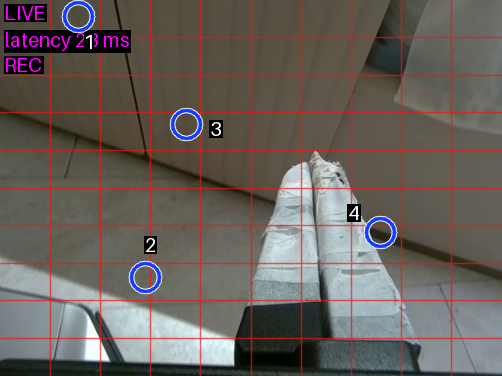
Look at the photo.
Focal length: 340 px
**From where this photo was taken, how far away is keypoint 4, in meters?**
The depth is 0.843 m.

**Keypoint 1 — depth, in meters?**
Keypoint 1 sits about 0.624 m away.

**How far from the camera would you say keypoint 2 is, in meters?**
It's about 0.750 m away.

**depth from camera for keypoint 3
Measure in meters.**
It's 0.747 m away.

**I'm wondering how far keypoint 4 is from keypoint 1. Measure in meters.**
~0.800 m

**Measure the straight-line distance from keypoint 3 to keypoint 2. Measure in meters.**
Estimated: 0.345 m.

